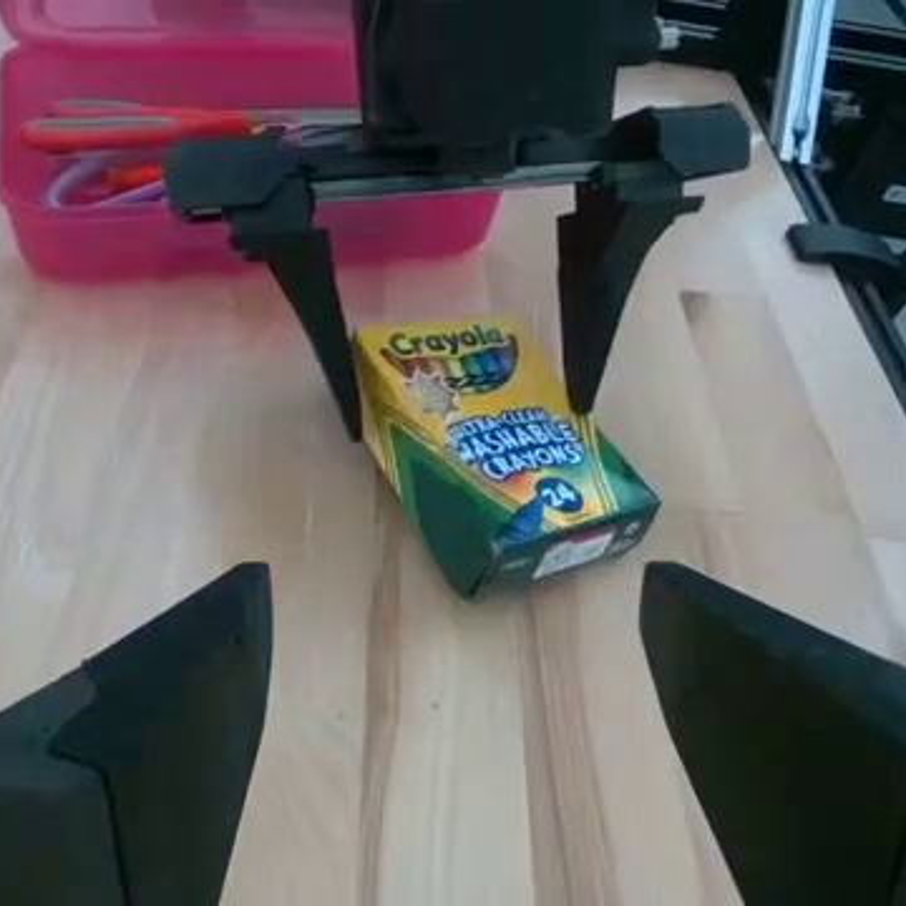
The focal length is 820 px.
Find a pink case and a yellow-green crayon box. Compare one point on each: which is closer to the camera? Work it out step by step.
Pink case: at (157, 51), depth ≈ 39.7 cm
Yellow-green crayon box: at (524, 494), depth ≈ 26.0 cm
Comparison: 26.0 < 39.7
Closer: yellow-green crayon box
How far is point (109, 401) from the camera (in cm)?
30.0
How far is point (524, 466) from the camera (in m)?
0.268
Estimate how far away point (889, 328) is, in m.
0.391
